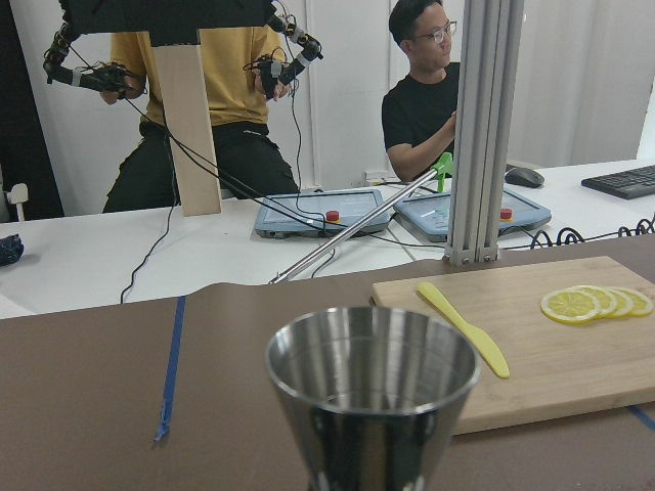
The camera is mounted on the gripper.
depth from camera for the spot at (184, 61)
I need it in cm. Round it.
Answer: Roughly 106 centimetres from the viewpoint.
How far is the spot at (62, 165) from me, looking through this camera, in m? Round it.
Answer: Its depth is about 2.27 metres.
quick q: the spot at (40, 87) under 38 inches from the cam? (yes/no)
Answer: no
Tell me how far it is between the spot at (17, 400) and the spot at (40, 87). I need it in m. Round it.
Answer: I get 2.12 metres.
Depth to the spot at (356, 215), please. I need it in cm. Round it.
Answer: 108 centimetres or so.
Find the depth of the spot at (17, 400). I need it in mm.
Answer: Maybe 450 millimetres.
